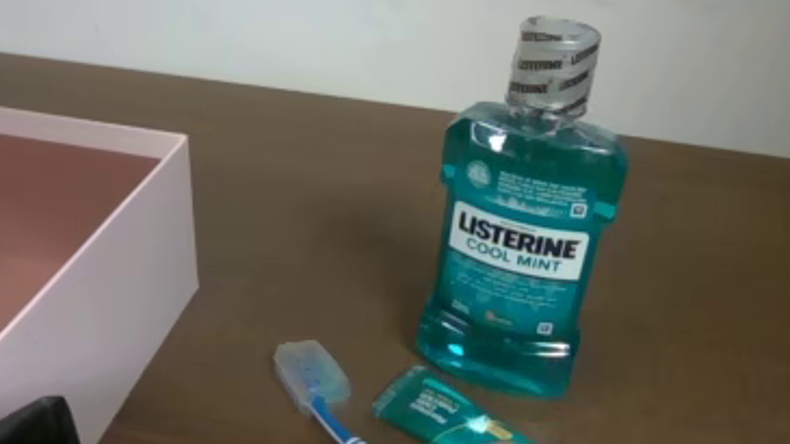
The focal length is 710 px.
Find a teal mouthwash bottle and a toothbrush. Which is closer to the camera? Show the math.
Teal mouthwash bottle: at (533, 161), depth ≈ 27.7 cm
Toothbrush: at (306, 367), depth ≈ 32.8 cm
Depths: 27.7 < 32.8
Answer: teal mouthwash bottle
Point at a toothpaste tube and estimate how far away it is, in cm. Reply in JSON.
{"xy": [420, 406], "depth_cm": 31.2}
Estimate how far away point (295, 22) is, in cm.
61.0
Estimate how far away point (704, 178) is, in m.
0.57
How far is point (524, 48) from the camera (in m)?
0.27
